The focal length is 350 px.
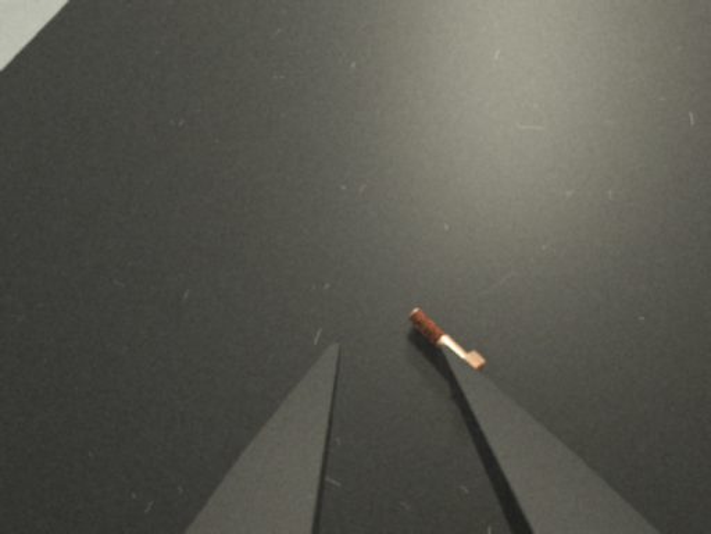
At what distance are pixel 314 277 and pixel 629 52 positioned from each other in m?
0.283

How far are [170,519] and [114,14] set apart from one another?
0.820 meters

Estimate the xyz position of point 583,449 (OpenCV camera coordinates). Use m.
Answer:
(0.113, 0.091, 0.173)

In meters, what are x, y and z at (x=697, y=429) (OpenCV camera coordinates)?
(0.159, 0.075, 0.162)

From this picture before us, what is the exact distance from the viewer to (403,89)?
314mm

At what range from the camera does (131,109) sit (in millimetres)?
474

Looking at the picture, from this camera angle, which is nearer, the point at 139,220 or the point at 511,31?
the point at 511,31

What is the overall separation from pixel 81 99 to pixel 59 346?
1.384 ft

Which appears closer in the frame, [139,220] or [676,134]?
[676,134]

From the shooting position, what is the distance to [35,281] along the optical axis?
38.8cm

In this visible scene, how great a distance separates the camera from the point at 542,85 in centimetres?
26.6

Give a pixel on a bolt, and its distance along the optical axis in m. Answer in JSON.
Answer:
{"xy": [440, 338], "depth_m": 0.205}

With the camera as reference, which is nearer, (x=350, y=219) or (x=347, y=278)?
(x=347, y=278)

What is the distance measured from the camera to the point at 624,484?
16.3 centimetres

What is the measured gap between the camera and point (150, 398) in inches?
10.74

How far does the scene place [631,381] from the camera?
17.7cm

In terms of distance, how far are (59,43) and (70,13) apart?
11.5 centimetres

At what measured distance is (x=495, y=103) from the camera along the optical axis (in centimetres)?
27.4
